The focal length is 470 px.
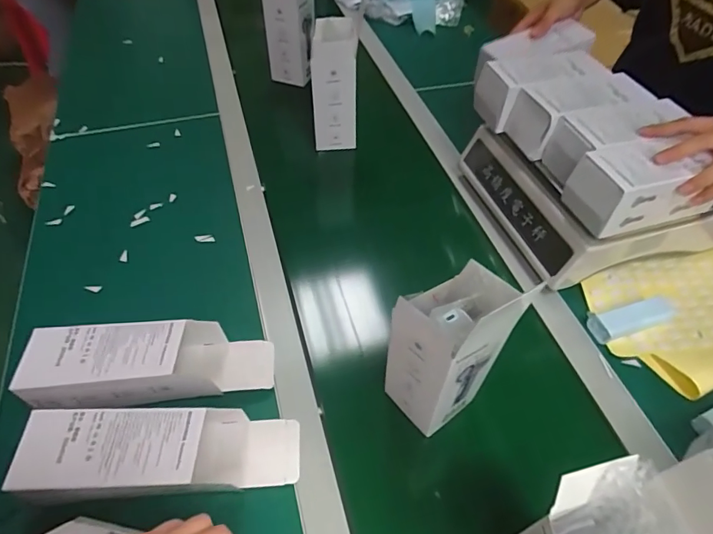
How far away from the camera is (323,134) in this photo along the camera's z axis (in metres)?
0.825

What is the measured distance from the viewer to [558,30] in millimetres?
759

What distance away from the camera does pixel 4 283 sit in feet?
5.130

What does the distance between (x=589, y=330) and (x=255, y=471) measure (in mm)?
435

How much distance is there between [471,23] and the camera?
1174 mm

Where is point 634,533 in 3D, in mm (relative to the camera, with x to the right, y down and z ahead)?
(175, 168, 299)

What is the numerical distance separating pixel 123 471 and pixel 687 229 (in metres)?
0.710

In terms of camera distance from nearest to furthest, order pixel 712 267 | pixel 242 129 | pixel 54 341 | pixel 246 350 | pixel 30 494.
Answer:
pixel 30 494, pixel 54 341, pixel 246 350, pixel 712 267, pixel 242 129

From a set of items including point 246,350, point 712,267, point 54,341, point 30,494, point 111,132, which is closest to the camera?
point 30,494

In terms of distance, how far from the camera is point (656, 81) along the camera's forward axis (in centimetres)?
77.8

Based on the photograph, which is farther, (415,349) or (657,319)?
(657,319)

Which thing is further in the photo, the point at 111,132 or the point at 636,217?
the point at 111,132

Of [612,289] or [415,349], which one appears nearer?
[415,349]

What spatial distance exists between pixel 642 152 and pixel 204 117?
2.399 feet

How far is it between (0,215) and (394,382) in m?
1.817

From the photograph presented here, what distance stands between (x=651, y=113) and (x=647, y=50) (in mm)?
239

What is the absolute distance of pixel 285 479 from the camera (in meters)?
0.477

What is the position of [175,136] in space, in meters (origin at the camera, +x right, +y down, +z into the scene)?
(-0.324, -0.234, 0.851)

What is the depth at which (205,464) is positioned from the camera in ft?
1.596

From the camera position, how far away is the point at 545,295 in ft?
2.081

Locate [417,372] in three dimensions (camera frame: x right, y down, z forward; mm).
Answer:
(58, 101, 453)

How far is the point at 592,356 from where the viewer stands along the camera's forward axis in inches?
23.28

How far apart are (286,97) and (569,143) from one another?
662mm
